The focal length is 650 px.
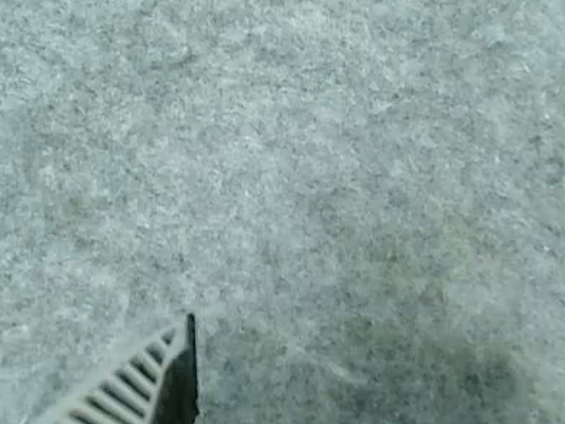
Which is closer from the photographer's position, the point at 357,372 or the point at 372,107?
the point at 357,372

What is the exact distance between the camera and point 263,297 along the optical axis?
0.556 feet

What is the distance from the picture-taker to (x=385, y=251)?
18.4cm

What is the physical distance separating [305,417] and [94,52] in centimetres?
11.5

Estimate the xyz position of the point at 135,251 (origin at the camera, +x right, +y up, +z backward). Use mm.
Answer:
(-38, -10, -165)

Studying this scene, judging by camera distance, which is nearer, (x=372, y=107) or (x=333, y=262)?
(x=333, y=262)

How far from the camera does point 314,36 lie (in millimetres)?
206

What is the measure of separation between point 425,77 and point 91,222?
4.52 inches

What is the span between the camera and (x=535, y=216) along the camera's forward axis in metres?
0.203

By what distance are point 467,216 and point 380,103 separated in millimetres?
43

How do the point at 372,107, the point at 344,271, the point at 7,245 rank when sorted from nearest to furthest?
1. the point at 7,245
2. the point at 344,271
3. the point at 372,107

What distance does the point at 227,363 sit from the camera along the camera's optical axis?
0.527 feet

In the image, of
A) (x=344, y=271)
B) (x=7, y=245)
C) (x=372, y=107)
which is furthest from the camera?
(x=372, y=107)

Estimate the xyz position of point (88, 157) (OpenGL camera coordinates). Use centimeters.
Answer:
(-5.1, 1.5, -17.2)

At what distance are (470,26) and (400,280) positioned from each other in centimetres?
9.8

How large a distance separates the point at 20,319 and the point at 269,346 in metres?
0.061

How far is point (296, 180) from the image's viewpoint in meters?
0.185

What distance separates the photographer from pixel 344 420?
0.534ft

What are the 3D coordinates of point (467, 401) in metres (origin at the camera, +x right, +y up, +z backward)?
(0.049, -0.050, -0.174)

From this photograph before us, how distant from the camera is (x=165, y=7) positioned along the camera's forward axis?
0.195 meters

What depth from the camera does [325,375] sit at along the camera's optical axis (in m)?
0.166

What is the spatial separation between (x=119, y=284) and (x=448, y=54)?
13.1 centimetres

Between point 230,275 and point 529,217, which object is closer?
point 230,275
